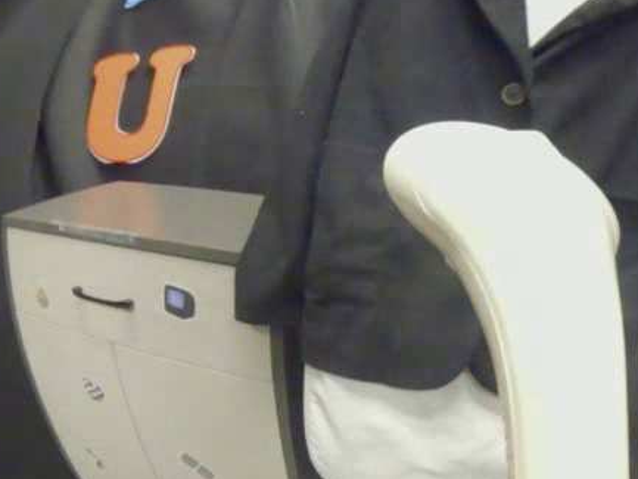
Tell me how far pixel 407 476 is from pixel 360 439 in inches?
2.89

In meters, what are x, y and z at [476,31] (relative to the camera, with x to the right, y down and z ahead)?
(0.119, -0.230, 0.400)

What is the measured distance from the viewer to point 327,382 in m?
0.457

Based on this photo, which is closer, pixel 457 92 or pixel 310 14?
pixel 457 92

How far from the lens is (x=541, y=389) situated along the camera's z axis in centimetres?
10.5

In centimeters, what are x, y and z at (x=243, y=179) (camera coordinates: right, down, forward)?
(-16.9, -14.2, 98.1)

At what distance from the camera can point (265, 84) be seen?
3.047 ft

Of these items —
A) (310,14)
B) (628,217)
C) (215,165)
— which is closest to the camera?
(628,217)

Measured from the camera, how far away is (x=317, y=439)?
47.1cm

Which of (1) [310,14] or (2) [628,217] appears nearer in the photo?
(2) [628,217]

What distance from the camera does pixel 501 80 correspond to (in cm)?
39.7

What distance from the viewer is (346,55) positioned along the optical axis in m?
0.450

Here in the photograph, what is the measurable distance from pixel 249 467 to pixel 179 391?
152mm

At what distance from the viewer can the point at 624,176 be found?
36.6 centimetres

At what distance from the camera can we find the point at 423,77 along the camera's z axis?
41.5 centimetres

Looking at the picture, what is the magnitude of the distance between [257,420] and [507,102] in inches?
19.16

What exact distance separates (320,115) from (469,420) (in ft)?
1.242
